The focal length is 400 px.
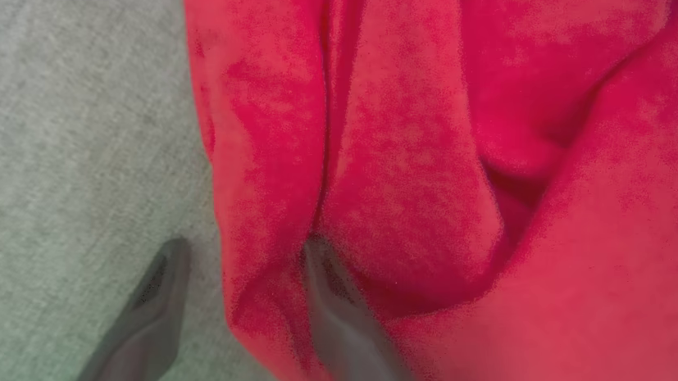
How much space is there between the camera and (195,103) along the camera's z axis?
0.085m

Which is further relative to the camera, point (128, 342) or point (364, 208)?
point (364, 208)

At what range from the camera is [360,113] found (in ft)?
0.308

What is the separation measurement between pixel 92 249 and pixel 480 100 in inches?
3.79

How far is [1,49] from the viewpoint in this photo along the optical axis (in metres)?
0.076

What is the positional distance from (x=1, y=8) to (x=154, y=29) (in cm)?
3.3

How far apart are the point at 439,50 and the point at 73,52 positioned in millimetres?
79

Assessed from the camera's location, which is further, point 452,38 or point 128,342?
point 452,38

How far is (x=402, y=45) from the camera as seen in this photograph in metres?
0.092

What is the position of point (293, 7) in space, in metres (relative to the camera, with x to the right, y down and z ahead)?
(-0.010, -0.039, 0.087)

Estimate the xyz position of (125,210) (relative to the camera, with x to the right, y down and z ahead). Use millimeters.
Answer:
(-47, 4, 82)

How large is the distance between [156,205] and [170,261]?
1.3cm

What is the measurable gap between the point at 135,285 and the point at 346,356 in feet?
0.156

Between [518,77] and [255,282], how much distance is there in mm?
78

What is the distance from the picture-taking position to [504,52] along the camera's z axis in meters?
0.103

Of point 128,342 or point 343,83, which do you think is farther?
point 343,83

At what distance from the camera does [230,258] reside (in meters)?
0.084

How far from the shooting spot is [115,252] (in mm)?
81

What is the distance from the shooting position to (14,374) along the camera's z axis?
0.073 m

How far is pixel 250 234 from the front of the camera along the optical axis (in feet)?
0.278

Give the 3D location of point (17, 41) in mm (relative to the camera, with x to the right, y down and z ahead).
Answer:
(-69, -33, 77)
